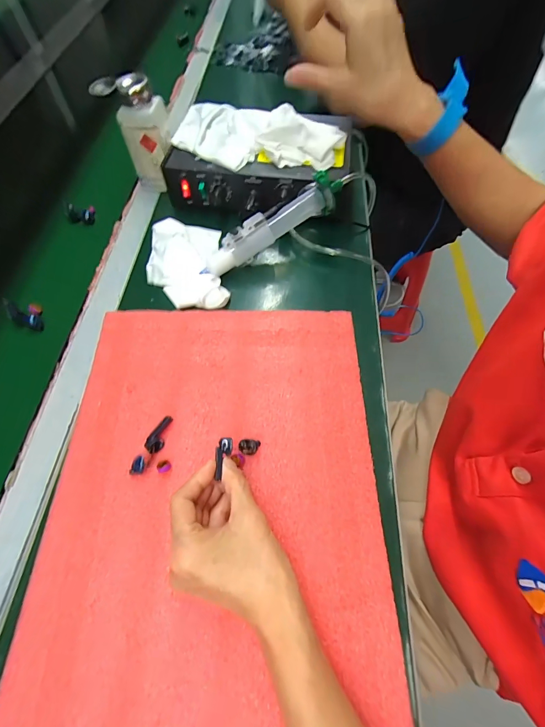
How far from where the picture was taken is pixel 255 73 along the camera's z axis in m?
0.68

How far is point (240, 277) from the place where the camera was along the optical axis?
443mm

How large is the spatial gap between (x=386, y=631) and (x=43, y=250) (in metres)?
1.65

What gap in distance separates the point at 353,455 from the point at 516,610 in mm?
140

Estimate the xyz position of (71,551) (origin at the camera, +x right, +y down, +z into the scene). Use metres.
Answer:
(-0.155, 0.146, 0.268)

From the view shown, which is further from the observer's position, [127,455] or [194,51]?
[194,51]

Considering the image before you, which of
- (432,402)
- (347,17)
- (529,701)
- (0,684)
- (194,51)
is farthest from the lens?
(194,51)

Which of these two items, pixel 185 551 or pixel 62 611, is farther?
pixel 62 611

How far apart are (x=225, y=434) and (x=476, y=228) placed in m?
0.34

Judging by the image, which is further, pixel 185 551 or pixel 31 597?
pixel 31 597

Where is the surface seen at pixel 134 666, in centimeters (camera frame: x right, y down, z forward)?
(-9.2, 20.3, 23.2)

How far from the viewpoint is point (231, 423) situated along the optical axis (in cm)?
31.7

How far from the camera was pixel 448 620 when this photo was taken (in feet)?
1.06

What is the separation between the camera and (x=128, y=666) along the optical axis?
0.23 meters

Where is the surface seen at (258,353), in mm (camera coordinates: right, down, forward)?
(-14, -10, 352)

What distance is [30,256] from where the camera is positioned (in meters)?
1.35

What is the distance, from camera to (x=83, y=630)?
242mm

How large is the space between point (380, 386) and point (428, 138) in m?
0.23

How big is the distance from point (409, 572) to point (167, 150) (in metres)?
0.58

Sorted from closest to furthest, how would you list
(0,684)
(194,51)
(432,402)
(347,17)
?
(0,684) < (347,17) < (432,402) < (194,51)

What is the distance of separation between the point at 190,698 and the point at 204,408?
0.663 ft

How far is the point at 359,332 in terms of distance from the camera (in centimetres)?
37.5

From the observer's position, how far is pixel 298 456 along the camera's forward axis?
0.30 meters
